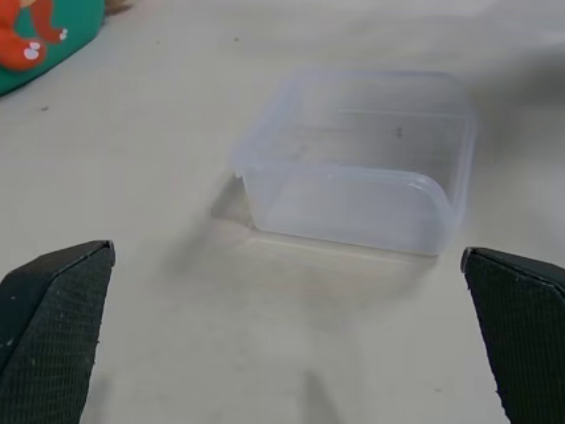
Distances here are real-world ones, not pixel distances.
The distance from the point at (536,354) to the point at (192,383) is 14.6 centimetres.
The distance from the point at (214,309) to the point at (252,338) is 2.5 centimetres.
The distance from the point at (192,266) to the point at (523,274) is 18.6 centimetres.
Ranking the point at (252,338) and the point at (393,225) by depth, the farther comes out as the point at (393,225).
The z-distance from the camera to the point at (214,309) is 22.8 centimetres.
